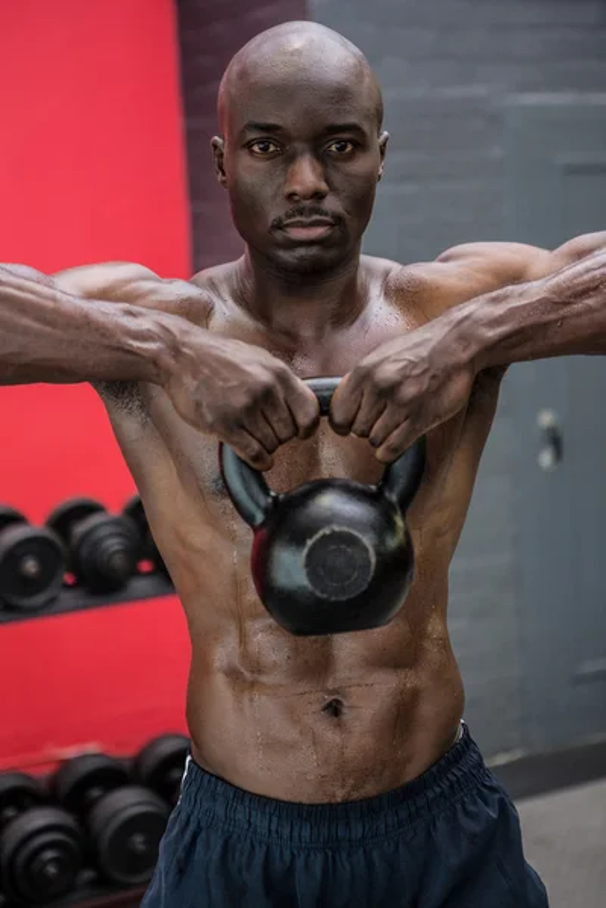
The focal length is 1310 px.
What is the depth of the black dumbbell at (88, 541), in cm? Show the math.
Edge pixels: (76, 499), (119, 591)
Real span ≈ 24.1 cm
Span in the image = √((119 - 76)² + (591 - 499)²) = 102 px
Depth = focal length × real span / span in the image = 1310 × 24.1 / 102 = 309.5 cm
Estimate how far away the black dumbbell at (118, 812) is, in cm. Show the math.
Edge pixels: (79, 756), (145, 882)
Real span ≈ 34.5 cm
Span in the image = √((145 - 79)² + (882 - 756)²) = 142 px
Depth = focal length × real span / span in the image = 1310 × 34.5 / 142 = 318.3 cm
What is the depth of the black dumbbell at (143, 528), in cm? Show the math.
Edge pixels: (137, 495), (169, 580)
Real span ≈ 22.7 cm
Span in the image = √((169 - 137)² + (580 - 495)²) = 91 px
Depth = focal length × real span / span in the image = 1310 × 22.7 / 91 = 326.8 cm
